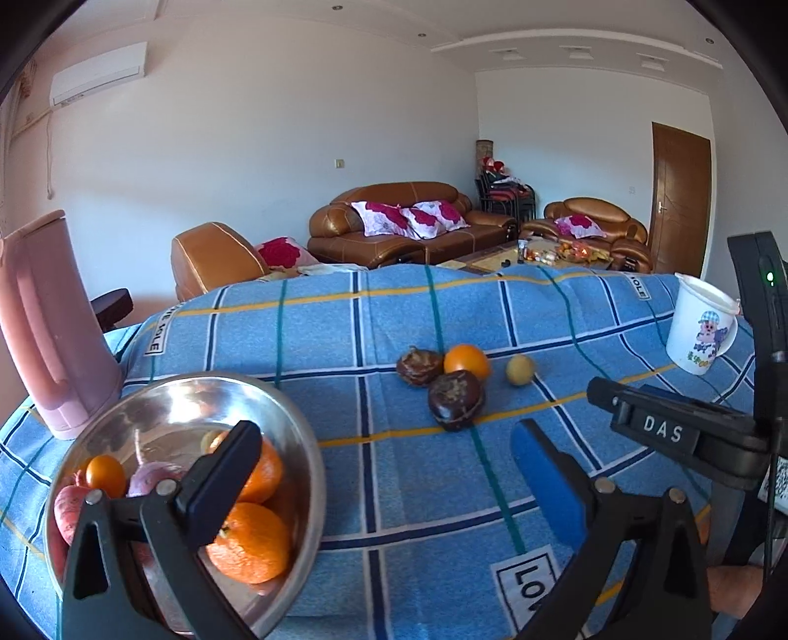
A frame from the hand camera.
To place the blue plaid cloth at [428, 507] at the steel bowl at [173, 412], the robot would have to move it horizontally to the left in the image.
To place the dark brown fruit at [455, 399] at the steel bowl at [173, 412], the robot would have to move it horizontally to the left in the image.
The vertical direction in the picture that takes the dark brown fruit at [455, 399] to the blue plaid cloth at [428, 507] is down.
